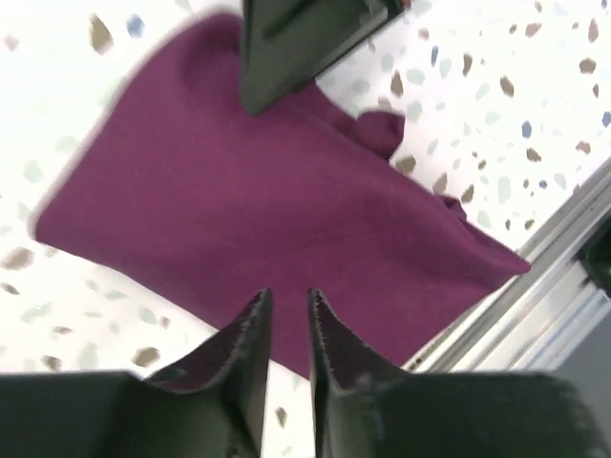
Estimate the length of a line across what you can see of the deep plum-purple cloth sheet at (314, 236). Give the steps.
Actual size ≈ 26.6 cm
Edges: (111, 113), (453, 320)
Apparent size = √((453 − 111)² + (320 − 113)²) = 400 px
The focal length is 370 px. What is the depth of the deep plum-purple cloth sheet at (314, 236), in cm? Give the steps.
Depth = focal length × actual size ÷ apparent size = 370 × 26.6 ÷ 400 = 24.6 cm
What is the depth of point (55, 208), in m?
0.233
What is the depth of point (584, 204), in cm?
38.4
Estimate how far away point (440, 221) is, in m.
0.209
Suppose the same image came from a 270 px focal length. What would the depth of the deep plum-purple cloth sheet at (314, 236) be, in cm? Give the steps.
Depth = focal length × actual size ÷ apparent size = 270 × 26.6 ÷ 400 = 18.0 cm
